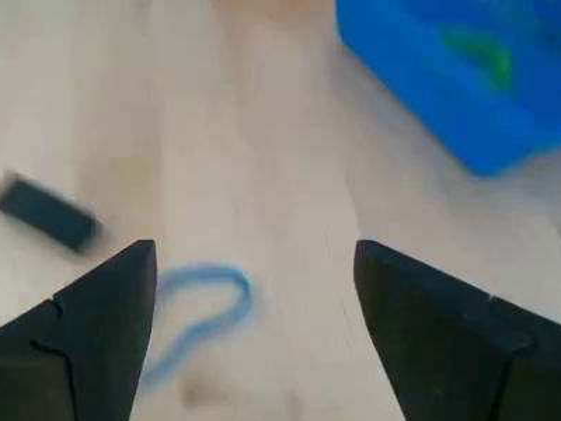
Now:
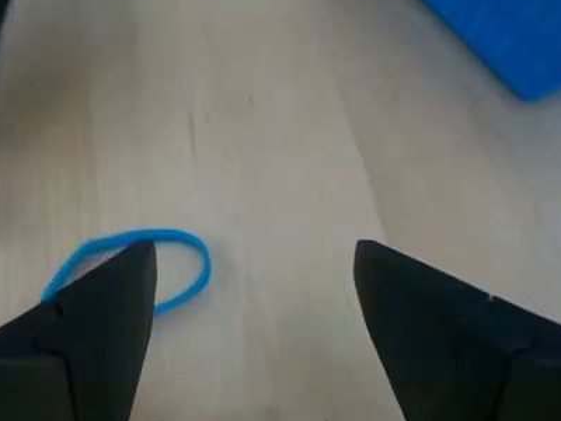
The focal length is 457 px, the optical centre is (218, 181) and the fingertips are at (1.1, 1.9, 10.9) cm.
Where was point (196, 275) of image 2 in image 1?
[237, 301]
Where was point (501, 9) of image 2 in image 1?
[453, 112]
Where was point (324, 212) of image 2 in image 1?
[331, 255]
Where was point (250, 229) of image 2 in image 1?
[277, 268]
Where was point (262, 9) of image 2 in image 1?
[283, 104]
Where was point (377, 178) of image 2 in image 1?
[369, 230]
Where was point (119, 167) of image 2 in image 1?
[181, 220]
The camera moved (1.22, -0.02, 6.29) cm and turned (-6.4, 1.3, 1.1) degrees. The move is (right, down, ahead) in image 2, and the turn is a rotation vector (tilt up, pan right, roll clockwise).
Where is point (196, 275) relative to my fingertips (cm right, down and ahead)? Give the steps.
Same point in image 1: (237, 301)
Lens distortion: small
Corrected for the turn = (237, 301) rotated by (6.4, -1.3, -1.1) degrees = (228, 247)
Shift in x = 228 - 196 = 32 px
Pixels from centre = 228 - 218 = 10 px
Depth = (focal length * move right - pixels from centre * move ahead) / shift = (457 * 1.22 - 10 * 6.29) / 32 = (557.54 - 62.9) / 32 = 494.64 / 32 = 15.5 cm
Right of the camera = (x - centre x) * depth / focal length = (196 - 218) * 15.5 / 457 = -0.7 cm
Down from the camera = (y - centre y) * depth / focal length = (275 - 181) * 15.5 / 457 = 3.2 cm
Offset = (right, down, depth) - fingertips = (-0.7, 3.2, 15.5) - (1.1, 1.9, 10.9) = (-1.8, 1.3, 4.6) cm
If I closed now, would that point be between the fingertips? no
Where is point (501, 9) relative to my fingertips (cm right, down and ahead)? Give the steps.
Same point in image 1: (453, 112)
Lens distortion: small
Corrected for the turn = (453, 112) rotated by (6.4, -1.3, -1.1) degrees = (444, 55)
Shift in x = 444 - 501 = -57 px
Pixels from centre = 444 - 218 = 226 px
Depth = (focal length * move right - pixels from centre * move ahead) / shift = (457 * 1.22 - 226 * 6.29) / (-57) = (557.54 - 1421.54) / (-57) = -864 / (-57) = 15.2 cm
Right of the camera: about 9.6 cm
Down from the camera: about -5.8 cm
Offset = (right, down, depth) - fingertips = (9.6, -5.8, 15.2) - (1.1, 1.9, 10.9) = (8.5, -7.7, 4.3) cm
If I closed now, would that point be between the fingertips? no
